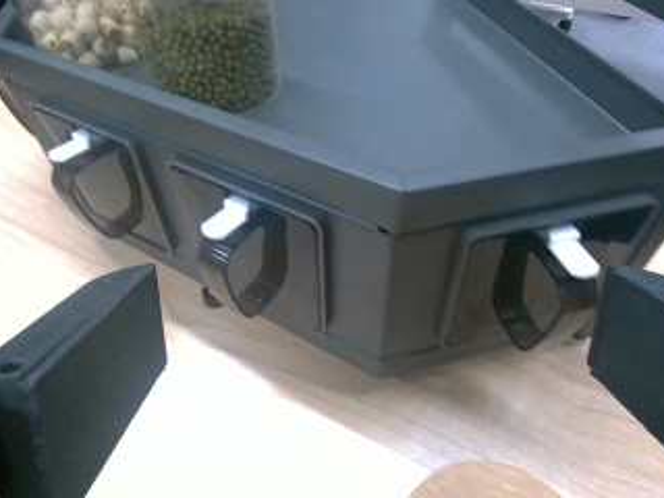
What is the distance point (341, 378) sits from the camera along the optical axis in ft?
0.813

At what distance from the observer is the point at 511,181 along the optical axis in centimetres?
15.1

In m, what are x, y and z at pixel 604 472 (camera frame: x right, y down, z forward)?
(0.130, 0.106, 0.212)

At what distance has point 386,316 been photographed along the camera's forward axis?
18.8 cm

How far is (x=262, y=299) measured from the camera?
21.1 centimetres

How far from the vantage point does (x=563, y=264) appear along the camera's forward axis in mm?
166

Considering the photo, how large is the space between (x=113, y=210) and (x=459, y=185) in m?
0.211

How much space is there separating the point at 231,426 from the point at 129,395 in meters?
0.168

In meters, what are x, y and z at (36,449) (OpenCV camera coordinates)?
(-0.038, 0.026, 0.058)

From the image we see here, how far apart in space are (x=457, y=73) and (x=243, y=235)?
5.63 inches

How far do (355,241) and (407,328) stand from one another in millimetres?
54

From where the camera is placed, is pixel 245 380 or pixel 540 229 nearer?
pixel 540 229

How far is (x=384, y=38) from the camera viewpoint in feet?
0.865

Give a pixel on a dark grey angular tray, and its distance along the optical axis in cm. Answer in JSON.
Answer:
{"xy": [478, 125], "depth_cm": 20.5}

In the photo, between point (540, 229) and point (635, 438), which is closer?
point (540, 229)

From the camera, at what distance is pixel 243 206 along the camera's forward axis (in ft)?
0.606

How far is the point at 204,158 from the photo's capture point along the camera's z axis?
0.192 m

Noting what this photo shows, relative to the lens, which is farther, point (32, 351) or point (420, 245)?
point (420, 245)
